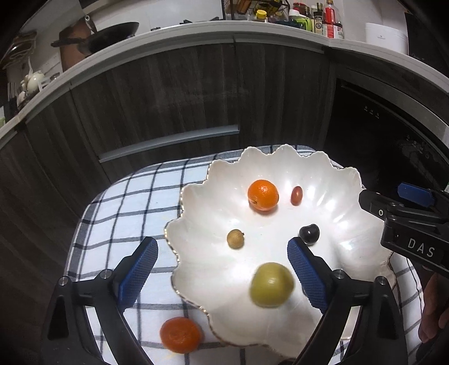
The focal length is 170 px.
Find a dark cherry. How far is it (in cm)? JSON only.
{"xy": [309, 234], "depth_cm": 19.7}
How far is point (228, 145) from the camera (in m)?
0.67
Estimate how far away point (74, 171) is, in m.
0.57
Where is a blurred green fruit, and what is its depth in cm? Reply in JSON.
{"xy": [271, 284], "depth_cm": 14.0}
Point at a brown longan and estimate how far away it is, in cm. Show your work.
Position in the image: (235, 238)
Opposite edges: (226, 239), (244, 239)
Apparent size = 244 − 226 = 18 px
True size ≈ 2.2 cm
Distance = focal length × true size / apparent size = 170 × 2.2 / 18 = 20.8 cm
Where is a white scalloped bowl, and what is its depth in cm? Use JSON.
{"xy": [283, 153], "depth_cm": 26.9}
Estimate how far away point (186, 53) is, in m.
0.40
